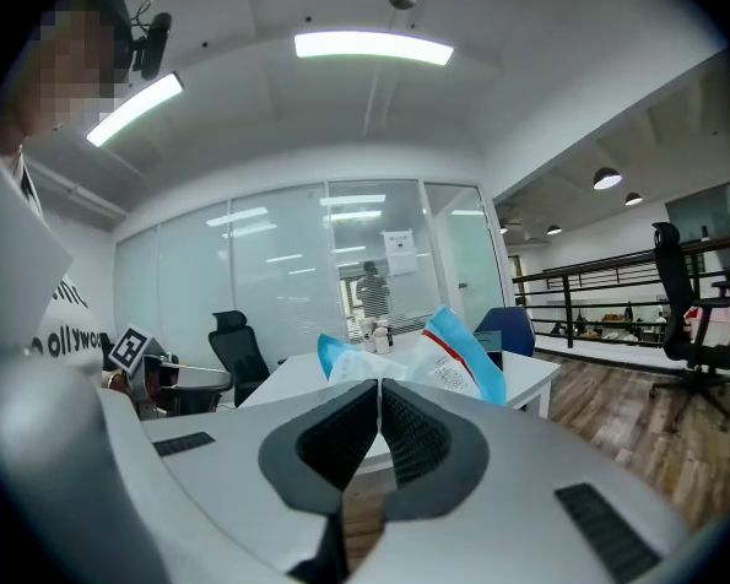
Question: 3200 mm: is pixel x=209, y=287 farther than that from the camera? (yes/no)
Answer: No

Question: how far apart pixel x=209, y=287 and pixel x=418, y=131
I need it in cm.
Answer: 323.6 cm

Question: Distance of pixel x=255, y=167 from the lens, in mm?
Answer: 1772 mm

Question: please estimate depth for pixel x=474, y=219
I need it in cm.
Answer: 211.8 cm

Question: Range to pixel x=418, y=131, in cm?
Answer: 202.6 cm

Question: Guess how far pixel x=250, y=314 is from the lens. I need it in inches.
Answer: 65.9 in

